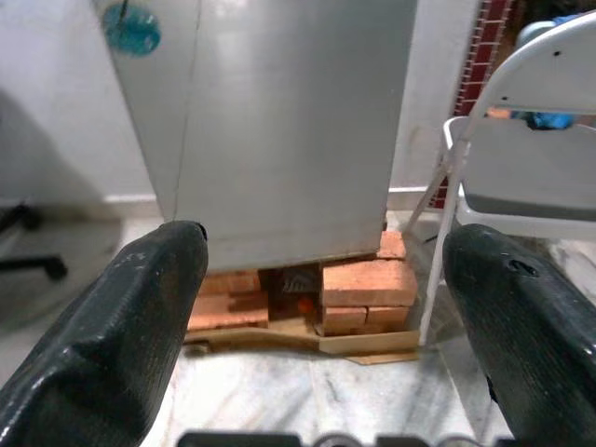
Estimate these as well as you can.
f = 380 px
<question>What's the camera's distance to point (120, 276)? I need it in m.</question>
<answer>Around 0.069 m</answer>
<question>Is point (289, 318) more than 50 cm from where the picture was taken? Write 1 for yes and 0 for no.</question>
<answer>1</answer>
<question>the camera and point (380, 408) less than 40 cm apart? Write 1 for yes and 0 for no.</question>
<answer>0</answer>
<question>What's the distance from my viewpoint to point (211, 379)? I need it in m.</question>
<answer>Around 0.850 m</answer>
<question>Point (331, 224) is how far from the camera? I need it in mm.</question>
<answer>Around 818 mm</answer>
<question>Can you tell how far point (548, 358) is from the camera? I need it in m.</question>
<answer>Around 0.063 m</answer>
